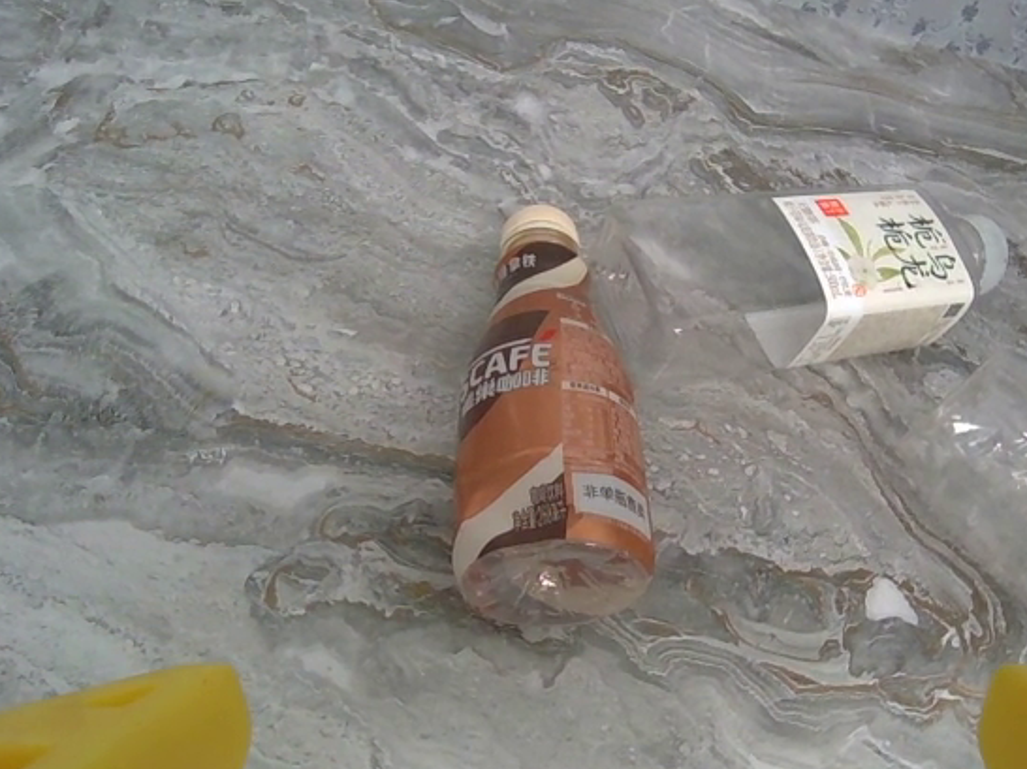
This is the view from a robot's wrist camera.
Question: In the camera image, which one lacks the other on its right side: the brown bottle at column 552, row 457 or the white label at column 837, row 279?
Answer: The white label

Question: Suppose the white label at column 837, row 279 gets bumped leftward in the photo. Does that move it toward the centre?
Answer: Yes

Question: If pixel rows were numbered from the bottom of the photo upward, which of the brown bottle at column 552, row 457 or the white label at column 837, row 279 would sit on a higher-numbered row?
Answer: The white label

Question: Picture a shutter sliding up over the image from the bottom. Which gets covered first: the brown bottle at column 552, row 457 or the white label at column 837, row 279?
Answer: The brown bottle

